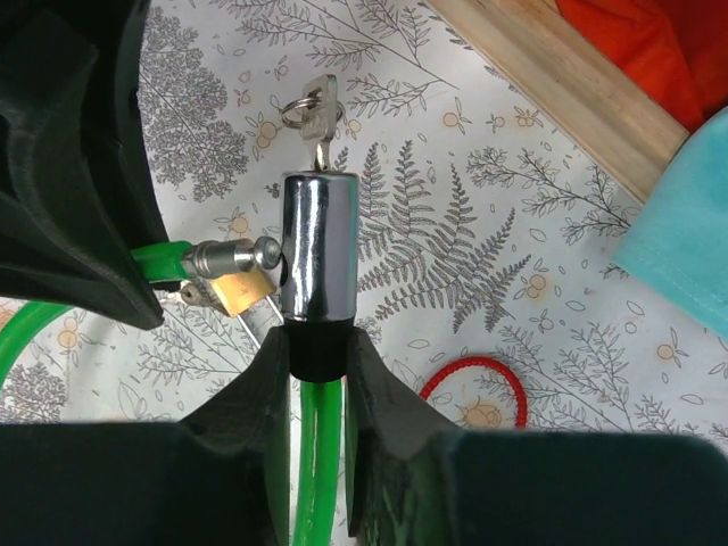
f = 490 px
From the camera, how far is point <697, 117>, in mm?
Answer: It's roughly 251 millimeters from the lens.
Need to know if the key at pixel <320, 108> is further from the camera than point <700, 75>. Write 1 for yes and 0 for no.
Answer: 0
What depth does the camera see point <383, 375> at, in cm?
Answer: Point <383, 375> sits about 10.3 centimeters away.
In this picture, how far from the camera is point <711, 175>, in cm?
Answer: The camera is 22.7 centimeters from point <711, 175>.
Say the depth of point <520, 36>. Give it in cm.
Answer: 24.8 centimeters from the camera.
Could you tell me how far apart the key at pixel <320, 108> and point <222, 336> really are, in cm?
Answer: It's about 18.9 centimeters.
